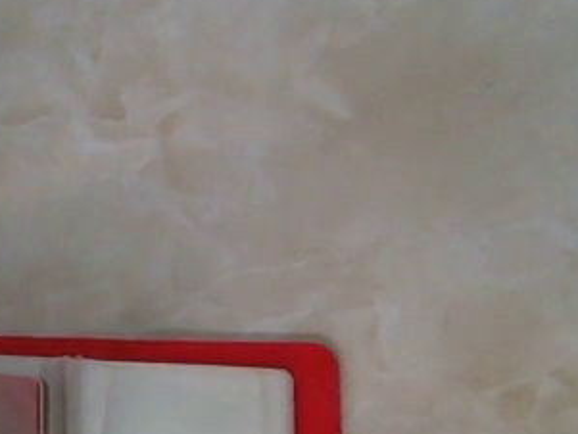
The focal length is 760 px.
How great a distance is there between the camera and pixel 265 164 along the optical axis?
0.655ft

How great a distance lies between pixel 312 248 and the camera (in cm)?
19.2

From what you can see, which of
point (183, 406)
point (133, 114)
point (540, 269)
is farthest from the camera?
point (133, 114)

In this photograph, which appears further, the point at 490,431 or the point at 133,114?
the point at 133,114

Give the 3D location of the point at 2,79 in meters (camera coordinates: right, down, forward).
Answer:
(-0.093, -0.045, 0.242)

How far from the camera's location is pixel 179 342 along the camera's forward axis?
0.205 metres

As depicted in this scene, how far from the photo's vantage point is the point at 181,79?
213 millimetres

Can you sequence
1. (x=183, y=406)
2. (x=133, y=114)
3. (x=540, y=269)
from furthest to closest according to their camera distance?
(x=133, y=114), (x=183, y=406), (x=540, y=269)

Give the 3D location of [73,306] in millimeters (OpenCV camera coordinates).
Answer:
(-65, 27, 224)

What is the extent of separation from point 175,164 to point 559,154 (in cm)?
10.1

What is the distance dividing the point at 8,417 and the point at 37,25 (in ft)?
0.401

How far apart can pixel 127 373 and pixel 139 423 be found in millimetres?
14

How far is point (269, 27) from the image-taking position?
0.202 m

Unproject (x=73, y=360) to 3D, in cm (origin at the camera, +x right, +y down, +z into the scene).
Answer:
(-6.2, 4.1, 21.5)

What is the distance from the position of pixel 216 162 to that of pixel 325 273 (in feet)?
0.144

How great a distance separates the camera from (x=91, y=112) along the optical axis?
226mm

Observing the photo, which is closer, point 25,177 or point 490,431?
point 490,431

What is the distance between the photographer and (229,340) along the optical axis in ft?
0.655

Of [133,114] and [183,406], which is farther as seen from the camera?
[133,114]

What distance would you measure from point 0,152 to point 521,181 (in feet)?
0.529

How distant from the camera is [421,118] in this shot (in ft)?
0.600

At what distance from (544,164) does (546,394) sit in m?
0.051

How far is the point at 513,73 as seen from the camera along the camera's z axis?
174mm
